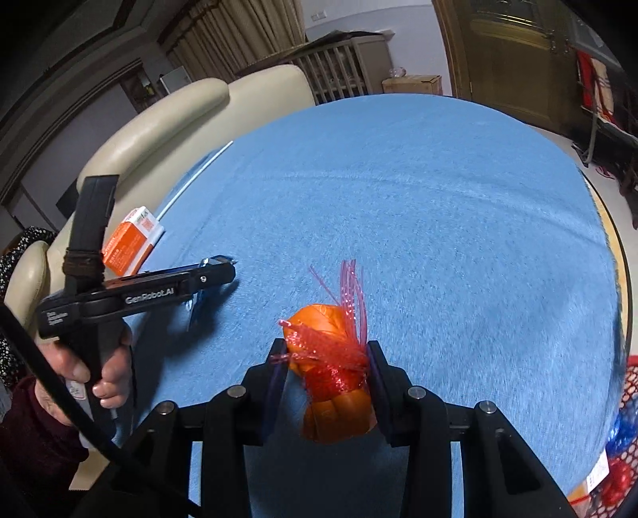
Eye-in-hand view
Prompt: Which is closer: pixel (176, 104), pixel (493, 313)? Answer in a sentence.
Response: Pixel (493, 313) sits closer.

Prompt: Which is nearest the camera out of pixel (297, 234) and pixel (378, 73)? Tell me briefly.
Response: Should be pixel (297, 234).

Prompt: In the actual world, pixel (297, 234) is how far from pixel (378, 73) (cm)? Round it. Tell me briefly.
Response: Close to 214 cm.

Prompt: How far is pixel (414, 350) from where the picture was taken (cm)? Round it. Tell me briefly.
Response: About 14 cm from the camera.

